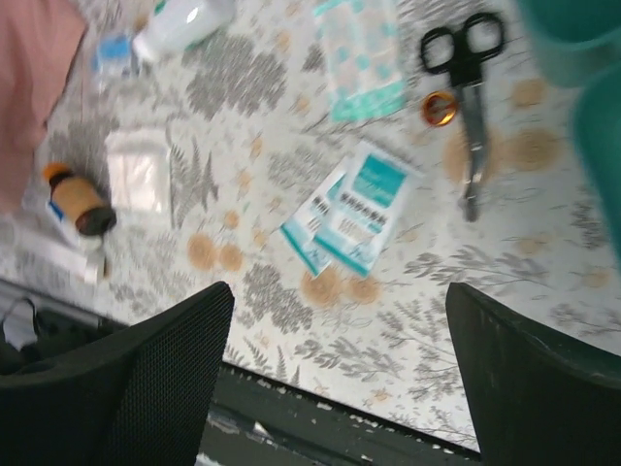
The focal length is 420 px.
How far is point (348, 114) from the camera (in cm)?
34.6
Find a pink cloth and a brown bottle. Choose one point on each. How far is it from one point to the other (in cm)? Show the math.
Pink cloth: pixel (2, 43), depth ≈ 49.9 cm
Brown bottle: pixel (84, 209), depth ≈ 46.3 cm
Difference in the image plane ≈ 23.6 cm
Depth difference = 49.9 − 46.3 = 3.6 cm
Distance = √(difference in the image plane² + depth difference²) = √(23.6² + 3.6²) = 23.9 cm
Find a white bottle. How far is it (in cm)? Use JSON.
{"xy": [184, 19], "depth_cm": 36.3}
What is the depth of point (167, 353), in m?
0.094
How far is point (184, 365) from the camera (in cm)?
10.4
